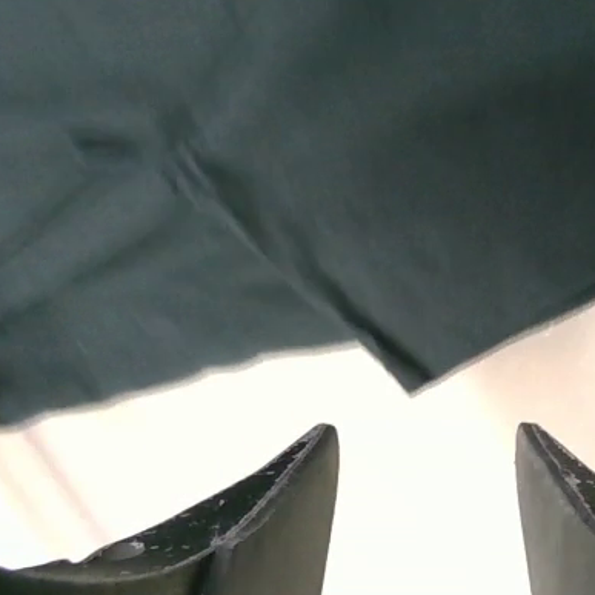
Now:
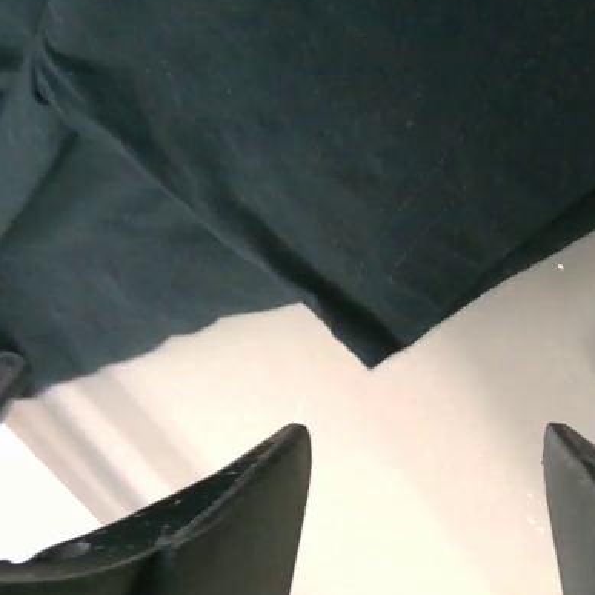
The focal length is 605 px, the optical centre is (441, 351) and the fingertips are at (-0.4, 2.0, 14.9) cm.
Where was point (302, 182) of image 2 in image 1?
[378, 261]
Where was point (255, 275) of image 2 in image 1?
[321, 323]
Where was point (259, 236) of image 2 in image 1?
[333, 294]
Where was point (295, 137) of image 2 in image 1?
[380, 230]
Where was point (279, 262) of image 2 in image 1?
[347, 313]
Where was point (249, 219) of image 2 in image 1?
[327, 281]
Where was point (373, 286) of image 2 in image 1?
[421, 334]
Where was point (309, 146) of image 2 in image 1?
[390, 237]
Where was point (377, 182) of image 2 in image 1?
[440, 264]
